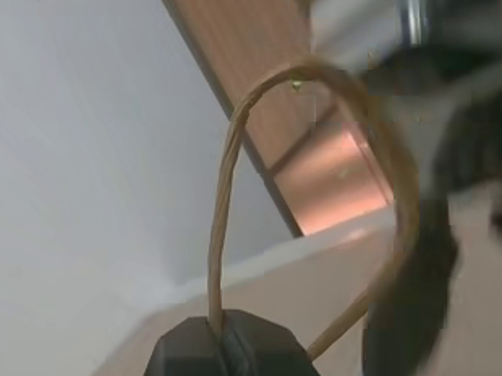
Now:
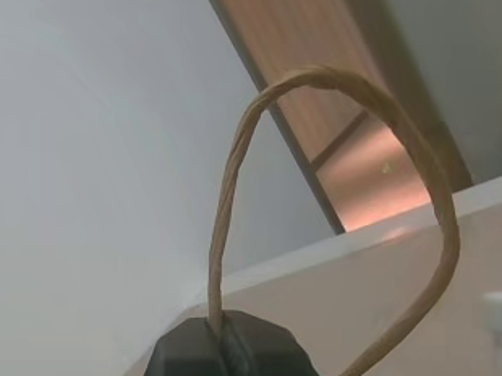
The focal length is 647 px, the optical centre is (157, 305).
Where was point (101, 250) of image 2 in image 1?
[64, 256]
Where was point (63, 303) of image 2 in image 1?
[28, 309]
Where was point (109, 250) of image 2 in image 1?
[73, 256]
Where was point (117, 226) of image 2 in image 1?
[80, 232]
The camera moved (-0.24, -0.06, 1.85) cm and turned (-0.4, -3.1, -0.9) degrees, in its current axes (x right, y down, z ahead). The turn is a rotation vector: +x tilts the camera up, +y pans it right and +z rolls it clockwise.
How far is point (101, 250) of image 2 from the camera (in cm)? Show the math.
In image 1: (64, 256)
Lens distortion: small
With the camera's turn undone = (64, 256) rotated by (0.4, 3.1, 0.9) degrees = (100, 251)
Disparity in x = 100 − 101 = -1 px, too small to triangulate
Depth by eye ≈ 86.8 cm
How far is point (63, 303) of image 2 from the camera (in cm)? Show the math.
In image 1: (28, 309)
Lens distortion: small
With the camera's turn undone = (28, 309) rotated by (0.4, 3.1, 0.9) degrees = (64, 303)
Disparity in x = 64 − 63 = 1 px, too small to triangulate
Depth by eye ≈ 80.6 cm
